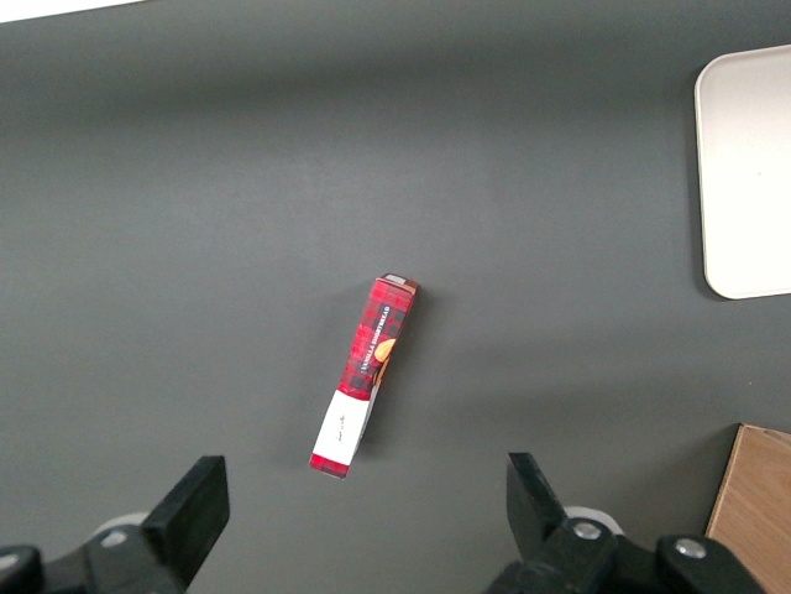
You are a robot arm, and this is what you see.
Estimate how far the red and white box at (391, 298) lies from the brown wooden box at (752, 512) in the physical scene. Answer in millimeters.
464
